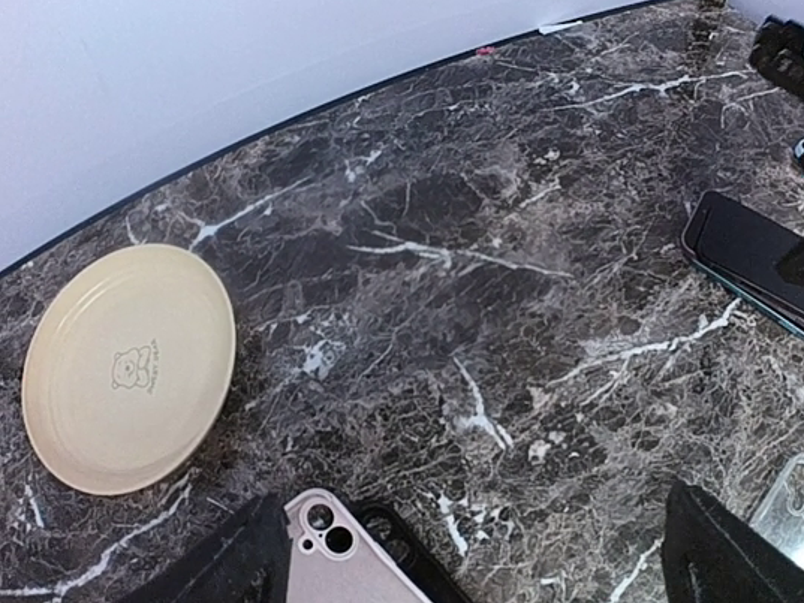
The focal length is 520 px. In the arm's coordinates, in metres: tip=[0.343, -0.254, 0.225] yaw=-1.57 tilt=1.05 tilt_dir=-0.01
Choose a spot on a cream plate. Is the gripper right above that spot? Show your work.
Cream plate: at (129, 361)
Where the gripper would land: (472, 560)
Error right in the image: about -0.259 m
Error up in the image: about 0.118 m
Image right, in the arm's axes = (cos(yaw), sin(yaw)) = (cos(-1.57), sin(-1.57)) = (0.001, -1.000)
Image up, in the arm's axes = (-sin(yaw), cos(yaw)) = (1.000, 0.001)
Move = error right * image right + error up * image up = -0.259 * (0.001, -1.000) + 0.118 * (1.000, 0.001) = (0.118, 0.259) m
Goal = tip + move = (0.343, -0.254) + (0.118, 0.259) = (0.461, 0.005) m
Distance to move = sqrt(0.118^2 + 0.259^2) = 0.285 m
Lined up (within 0.02 m)? 0.285 >= 0.02, so no
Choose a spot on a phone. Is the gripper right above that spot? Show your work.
Phone: at (732, 243)
Where the gripper would land: (472, 560)
Error right in the image: about 0.201 m
Error up in the image: about 0.204 m
Image right, in the arm's axes = (cos(yaw), sin(yaw)) = (cos(-1.57), sin(-1.57)) = (0.001, -1.000)
Image up, in the arm's axes = (-sin(yaw), cos(yaw)) = (1.000, 0.001)
Move = error right * image right + error up * image up = 0.201 * (0.001, -1.000) + 0.204 * (1.000, 0.001) = (0.204, -0.201) m
Goal = tip + move = (0.343, -0.254) + (0.204, -0.201) = (0.547, -0.455) m
Distance to move = sqrt(0.204^2 + (-0.201)^2) = 0.286 m
Lined up (within 0.02 m)? 0.286 >= 0.02, so no
